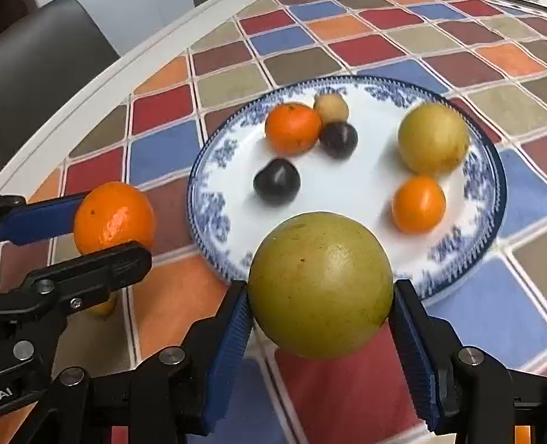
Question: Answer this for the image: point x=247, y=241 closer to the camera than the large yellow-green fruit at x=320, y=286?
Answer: No

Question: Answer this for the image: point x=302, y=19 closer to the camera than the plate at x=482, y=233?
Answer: No

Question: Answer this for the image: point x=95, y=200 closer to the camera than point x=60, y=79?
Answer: Yes

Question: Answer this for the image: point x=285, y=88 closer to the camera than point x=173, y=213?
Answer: No

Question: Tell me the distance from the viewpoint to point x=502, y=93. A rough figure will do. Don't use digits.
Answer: Twenty-seven centimetres

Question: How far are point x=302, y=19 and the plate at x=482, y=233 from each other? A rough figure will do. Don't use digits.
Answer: Thirty-eight centimetres

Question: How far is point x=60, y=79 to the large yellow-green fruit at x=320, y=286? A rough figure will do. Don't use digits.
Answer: Eighty-three centimetres

